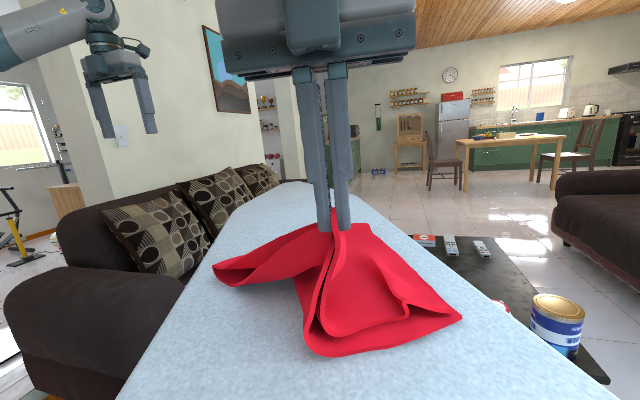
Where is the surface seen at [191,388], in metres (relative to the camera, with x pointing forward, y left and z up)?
(0.216, 0.107, -0.157)

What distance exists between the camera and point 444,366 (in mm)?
214

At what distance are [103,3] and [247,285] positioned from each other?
0.662 m

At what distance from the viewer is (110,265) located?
1146mm

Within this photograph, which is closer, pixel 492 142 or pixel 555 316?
pixel 555 316

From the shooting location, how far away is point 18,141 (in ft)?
15.729

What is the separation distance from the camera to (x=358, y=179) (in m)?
5.746

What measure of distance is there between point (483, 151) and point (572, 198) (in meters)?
3.735

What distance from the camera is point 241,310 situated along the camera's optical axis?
308 millimetres

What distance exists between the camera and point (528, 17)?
426.3 cm

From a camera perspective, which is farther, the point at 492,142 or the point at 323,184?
the point at 492,142

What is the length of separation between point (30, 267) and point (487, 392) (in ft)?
13.261

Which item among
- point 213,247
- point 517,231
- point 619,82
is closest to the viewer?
point 213,247

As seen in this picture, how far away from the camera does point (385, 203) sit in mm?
3758

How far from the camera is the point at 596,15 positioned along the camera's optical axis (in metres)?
4.467

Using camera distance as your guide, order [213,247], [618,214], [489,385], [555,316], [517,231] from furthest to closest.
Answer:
[517,231], [618,214], [555,316], [213,247], [489,385]

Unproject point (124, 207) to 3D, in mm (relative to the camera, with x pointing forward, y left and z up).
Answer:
(1138, 861, -33)

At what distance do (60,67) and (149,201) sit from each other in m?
0.806

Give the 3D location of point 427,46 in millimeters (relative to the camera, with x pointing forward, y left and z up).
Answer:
(5353, -2227, 3180)

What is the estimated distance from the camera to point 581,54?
481.1 centimetres

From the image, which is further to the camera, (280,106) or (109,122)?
(280,106)

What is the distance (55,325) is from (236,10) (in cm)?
119.1

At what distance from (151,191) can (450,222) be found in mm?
2765
